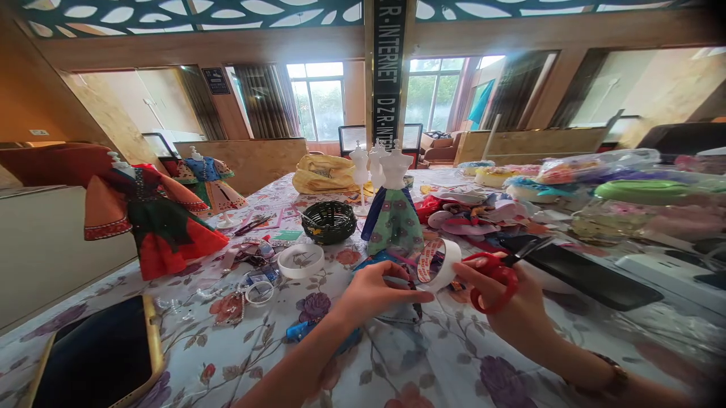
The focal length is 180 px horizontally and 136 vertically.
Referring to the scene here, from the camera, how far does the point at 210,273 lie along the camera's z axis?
1.083 feet

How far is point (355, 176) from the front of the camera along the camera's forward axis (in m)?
0.476

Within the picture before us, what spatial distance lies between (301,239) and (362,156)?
300mm

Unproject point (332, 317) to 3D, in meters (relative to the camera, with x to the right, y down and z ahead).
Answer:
(-0.023, 0.144, 0.177)

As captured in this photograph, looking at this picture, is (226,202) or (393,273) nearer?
(393,273)

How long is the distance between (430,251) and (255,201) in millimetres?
671

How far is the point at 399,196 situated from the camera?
321 millimetres

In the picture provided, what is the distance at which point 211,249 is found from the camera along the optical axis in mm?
385

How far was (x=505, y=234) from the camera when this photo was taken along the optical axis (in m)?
0.398

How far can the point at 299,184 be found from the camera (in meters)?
0.744

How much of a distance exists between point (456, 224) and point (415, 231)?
5.30 inches

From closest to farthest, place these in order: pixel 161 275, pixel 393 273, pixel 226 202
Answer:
pixel 393 273 < pixel 161 275 < pixel 226 202

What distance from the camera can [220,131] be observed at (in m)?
2.399

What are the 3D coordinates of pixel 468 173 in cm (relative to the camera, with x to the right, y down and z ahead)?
(62.1, -24.3, 99.7)

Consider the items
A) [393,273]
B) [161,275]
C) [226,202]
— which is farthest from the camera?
[226,202]

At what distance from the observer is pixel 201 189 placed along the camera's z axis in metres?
0.428

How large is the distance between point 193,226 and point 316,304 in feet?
0.981

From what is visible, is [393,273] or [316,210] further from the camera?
[316,210]

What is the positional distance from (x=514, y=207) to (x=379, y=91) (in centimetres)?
867.6

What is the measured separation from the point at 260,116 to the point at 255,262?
9.389 feet

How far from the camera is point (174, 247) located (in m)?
0.321

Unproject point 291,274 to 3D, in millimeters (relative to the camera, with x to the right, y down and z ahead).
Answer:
(-112, 157, 316)
